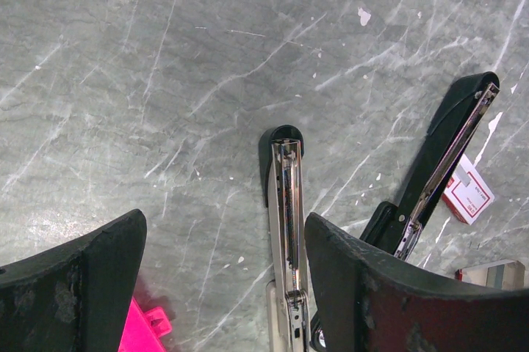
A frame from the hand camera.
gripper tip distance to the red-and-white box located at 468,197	27.8 cm
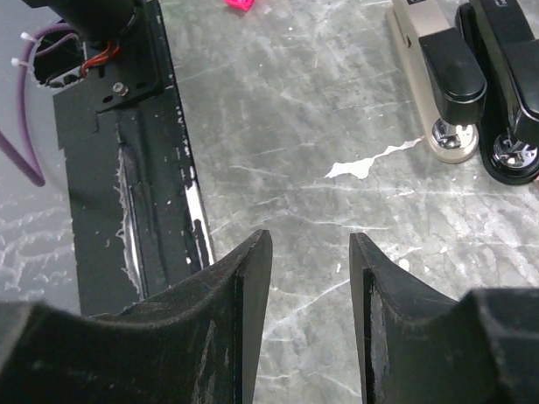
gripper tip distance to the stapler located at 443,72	14.6 cm
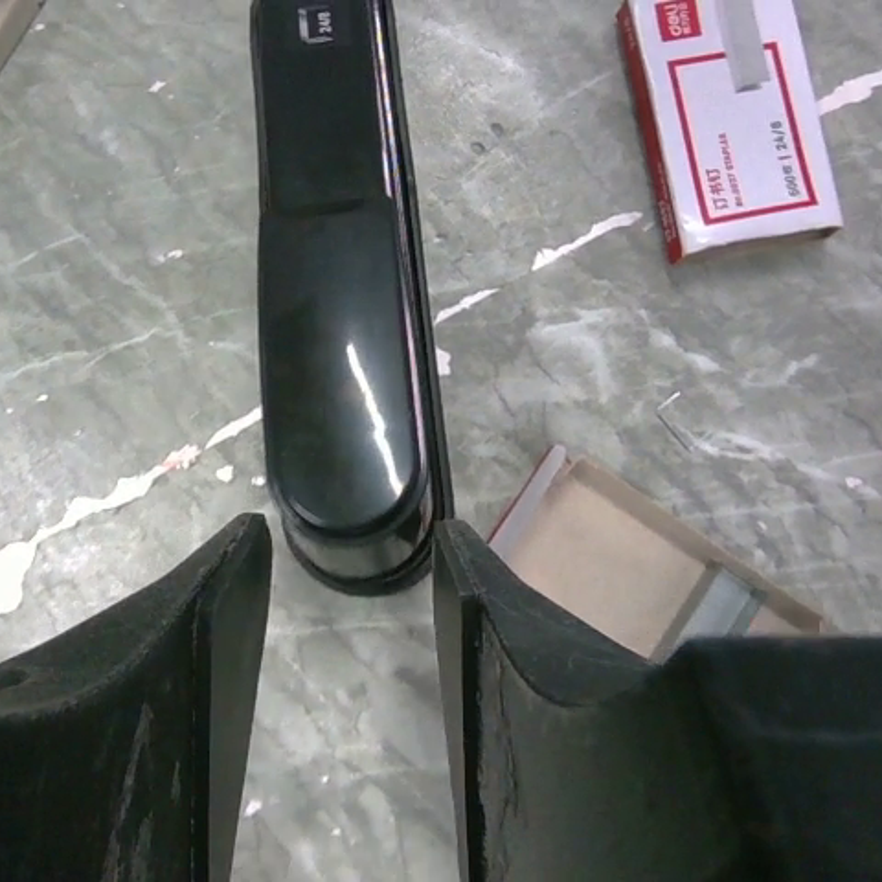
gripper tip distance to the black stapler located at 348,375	3.3 cm
